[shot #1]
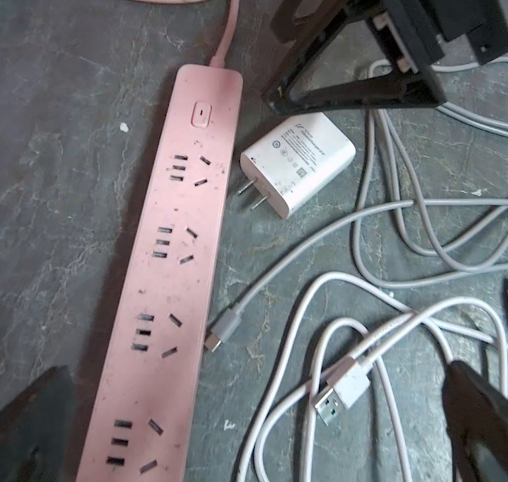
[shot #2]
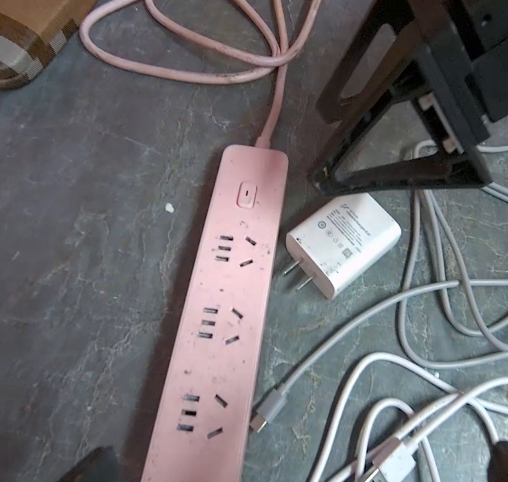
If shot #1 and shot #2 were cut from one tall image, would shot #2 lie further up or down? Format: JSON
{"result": "up"}
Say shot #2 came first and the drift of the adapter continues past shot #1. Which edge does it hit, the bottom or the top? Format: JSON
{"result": "the top"}
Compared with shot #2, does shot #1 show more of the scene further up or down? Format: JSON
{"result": "down"}
